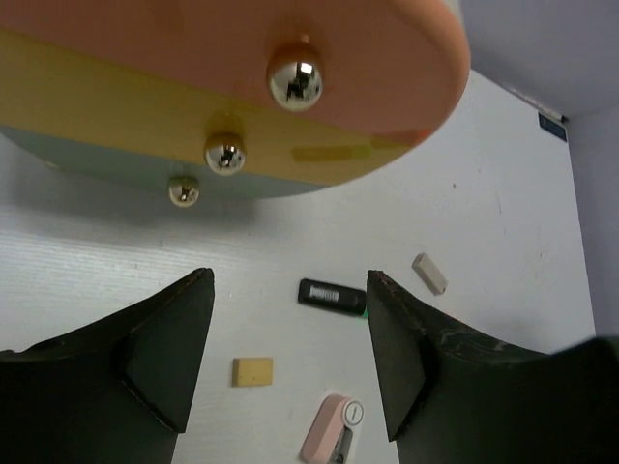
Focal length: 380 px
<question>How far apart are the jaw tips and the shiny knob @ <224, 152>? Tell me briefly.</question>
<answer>The gap is 86 mm.</answer>
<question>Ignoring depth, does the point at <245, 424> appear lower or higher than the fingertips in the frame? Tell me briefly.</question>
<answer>In the frame, the point at <245, 424> appears lower than the fingertips.</answer>
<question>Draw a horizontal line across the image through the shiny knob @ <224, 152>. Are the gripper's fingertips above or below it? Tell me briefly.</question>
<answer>The gripper's fingertips appear below the shiny knob @ <224, 152> in the image.</answer>
